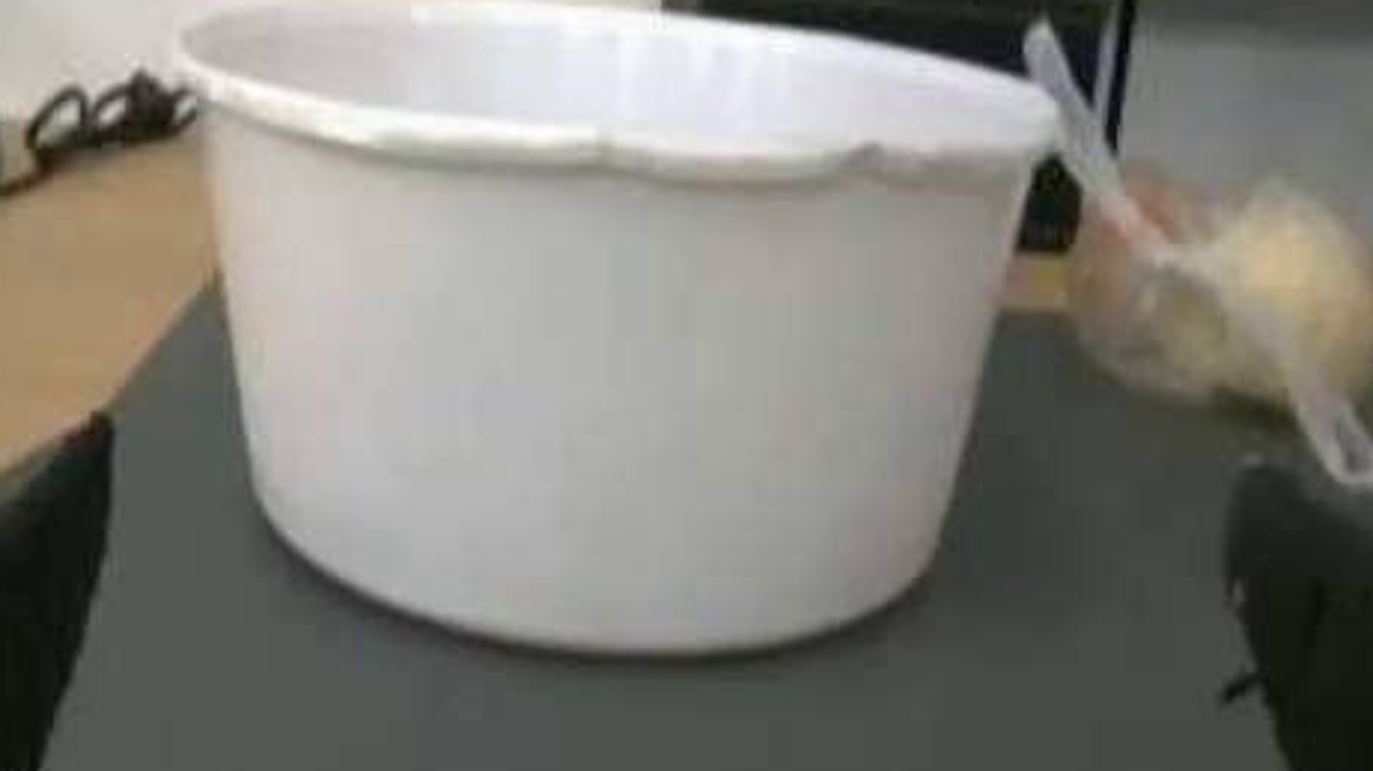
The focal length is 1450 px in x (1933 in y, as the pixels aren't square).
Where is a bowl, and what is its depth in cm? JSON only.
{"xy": [606, 311], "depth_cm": 30.6}
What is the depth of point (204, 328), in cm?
53.1
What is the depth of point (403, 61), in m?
0.476
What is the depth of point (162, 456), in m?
0.433
